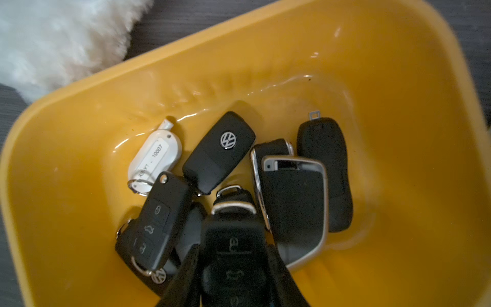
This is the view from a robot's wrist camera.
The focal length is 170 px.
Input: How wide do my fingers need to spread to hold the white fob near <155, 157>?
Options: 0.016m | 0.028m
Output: 0.028m
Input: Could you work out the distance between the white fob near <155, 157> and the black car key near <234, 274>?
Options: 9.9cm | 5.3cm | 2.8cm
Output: 9.9cm
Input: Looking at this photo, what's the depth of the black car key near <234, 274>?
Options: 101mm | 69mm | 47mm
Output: 69mm
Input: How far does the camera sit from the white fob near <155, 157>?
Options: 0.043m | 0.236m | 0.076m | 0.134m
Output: 0.134m
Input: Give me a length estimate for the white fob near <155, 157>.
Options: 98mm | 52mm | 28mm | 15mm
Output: 52mm
